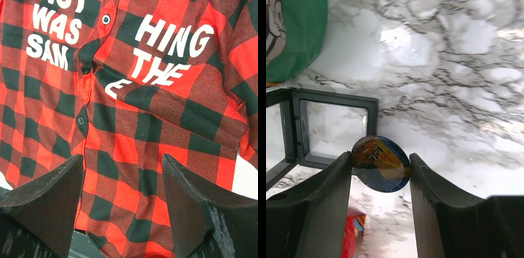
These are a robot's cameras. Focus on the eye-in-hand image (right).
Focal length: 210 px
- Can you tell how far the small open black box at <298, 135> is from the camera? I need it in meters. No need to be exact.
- approximately 0.18 meters
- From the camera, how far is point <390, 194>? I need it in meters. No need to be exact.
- approximately 0.20 meters
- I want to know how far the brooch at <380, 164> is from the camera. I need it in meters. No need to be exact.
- approximately 0.13 meters
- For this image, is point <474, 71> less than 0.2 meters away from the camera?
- yes
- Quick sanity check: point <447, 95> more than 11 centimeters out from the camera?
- yes
